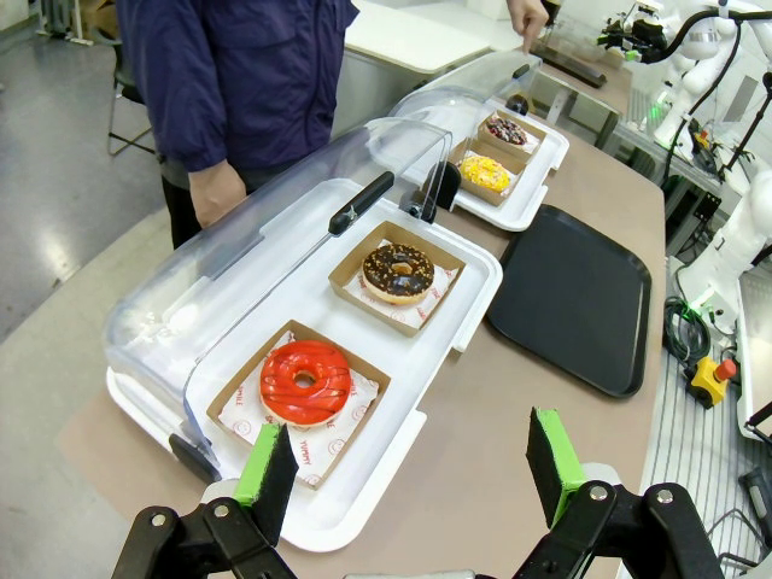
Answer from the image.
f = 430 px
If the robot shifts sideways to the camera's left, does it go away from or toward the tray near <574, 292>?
away from
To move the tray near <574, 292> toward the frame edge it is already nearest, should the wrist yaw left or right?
left
